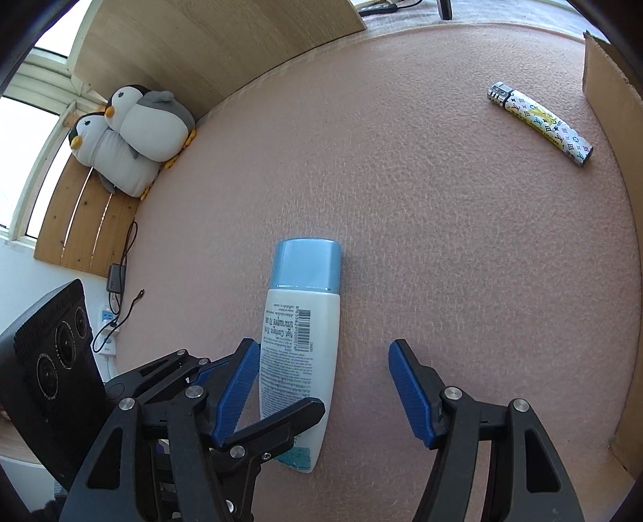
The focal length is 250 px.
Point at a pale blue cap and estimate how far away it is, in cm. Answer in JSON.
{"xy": [304, 263], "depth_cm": 13.6}
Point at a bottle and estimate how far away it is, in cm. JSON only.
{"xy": [300, 337], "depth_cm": 12.8}
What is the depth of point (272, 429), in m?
0.10
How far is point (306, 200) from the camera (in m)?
0.18
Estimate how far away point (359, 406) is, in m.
0.13
